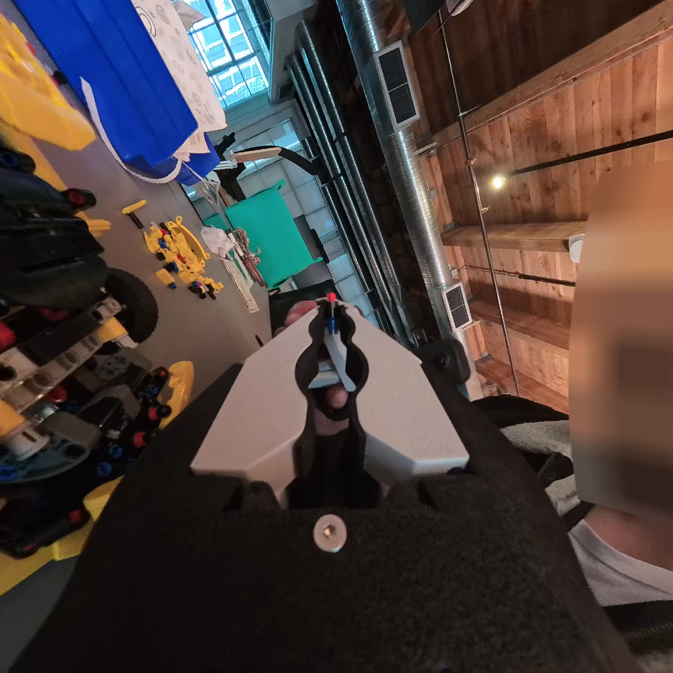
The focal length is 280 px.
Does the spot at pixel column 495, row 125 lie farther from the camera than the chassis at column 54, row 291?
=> Yep
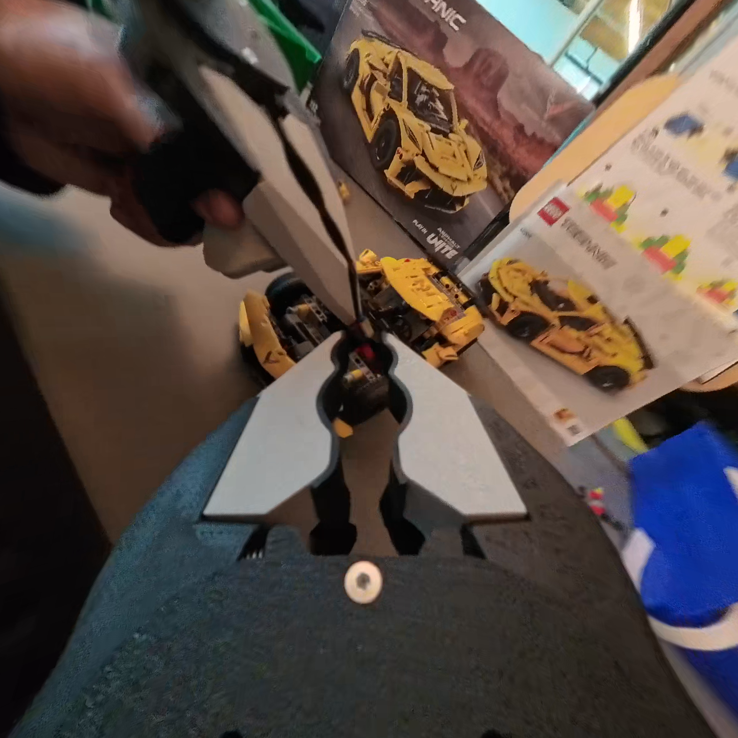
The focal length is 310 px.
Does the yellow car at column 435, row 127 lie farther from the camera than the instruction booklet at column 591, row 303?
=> Yep
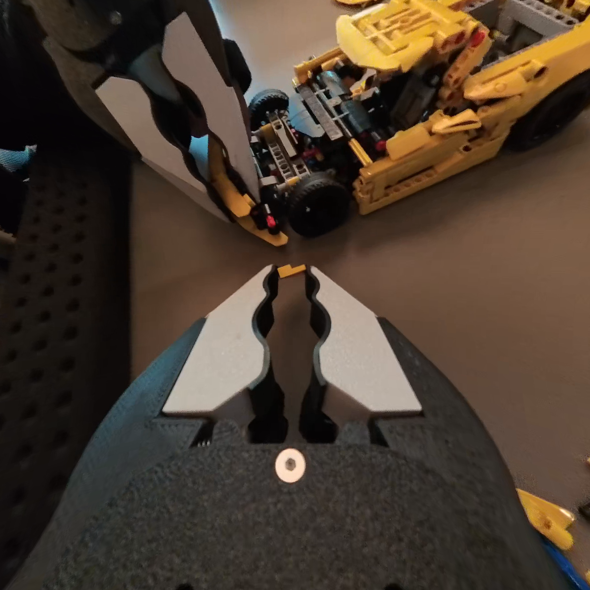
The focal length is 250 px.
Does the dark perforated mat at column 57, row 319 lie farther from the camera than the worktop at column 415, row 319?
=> Yep
